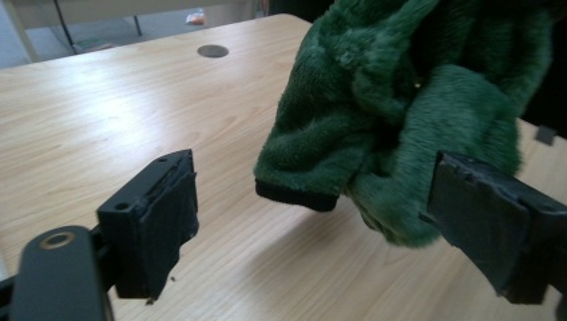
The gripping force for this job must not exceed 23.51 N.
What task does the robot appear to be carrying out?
Grasping or releasing a soft fabric item.
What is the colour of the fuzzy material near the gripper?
The fuzzy material is dark green.
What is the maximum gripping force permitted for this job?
The maximum permitted gripping force is 23.51 N.
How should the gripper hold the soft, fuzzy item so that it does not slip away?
Close firmly on a thick fold.
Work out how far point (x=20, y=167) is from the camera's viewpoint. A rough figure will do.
It's about 0.25 metres away.
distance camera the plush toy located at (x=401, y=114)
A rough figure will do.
I'd estimate 0.16 metres.
